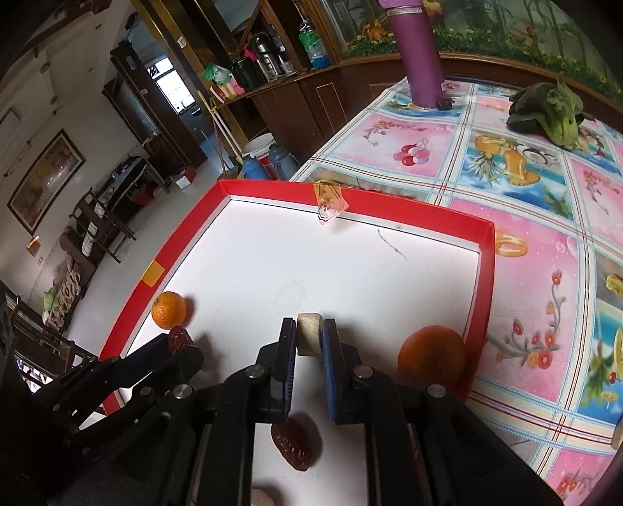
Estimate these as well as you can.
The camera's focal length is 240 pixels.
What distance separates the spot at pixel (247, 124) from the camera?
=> About 1674mm.
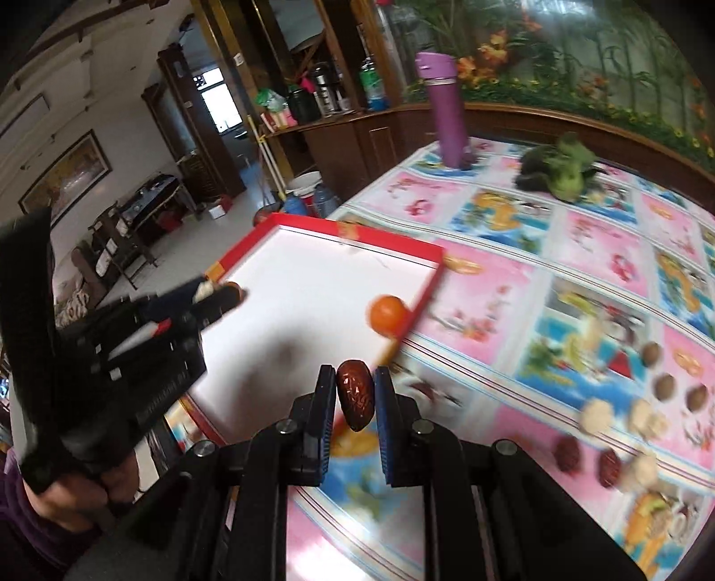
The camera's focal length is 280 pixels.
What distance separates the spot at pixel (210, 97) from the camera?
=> About 3476mm.
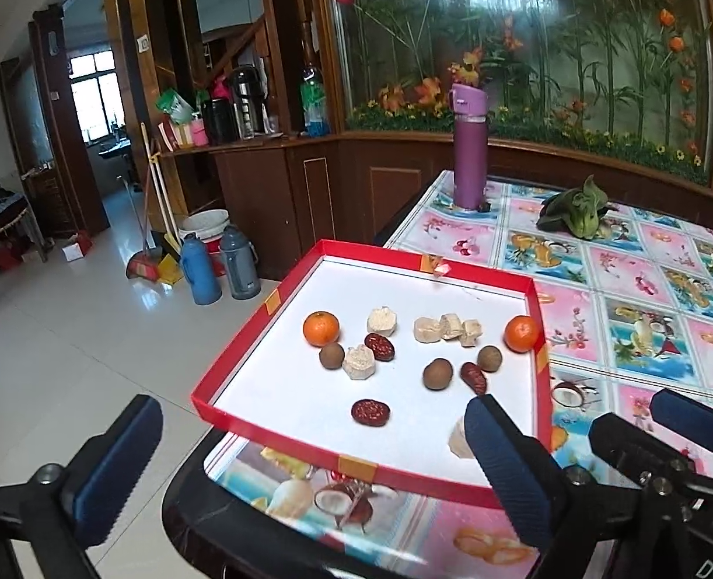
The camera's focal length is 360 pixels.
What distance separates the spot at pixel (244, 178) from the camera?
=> About 1550mm.
